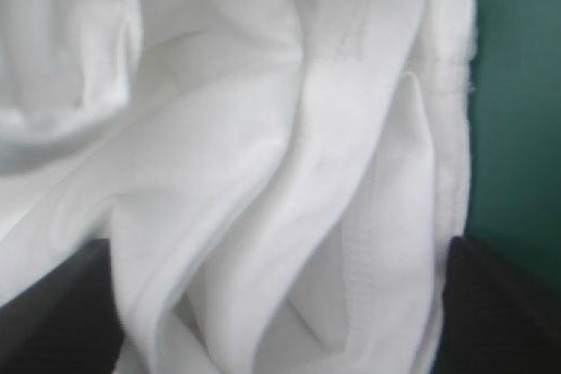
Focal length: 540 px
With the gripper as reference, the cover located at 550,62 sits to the right.
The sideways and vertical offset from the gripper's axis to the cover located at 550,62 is 2.2 in right and 1.9 in up.
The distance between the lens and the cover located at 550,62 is 4.5 in.
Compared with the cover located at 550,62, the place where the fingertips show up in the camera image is lower.
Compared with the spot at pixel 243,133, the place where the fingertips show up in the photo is lower.
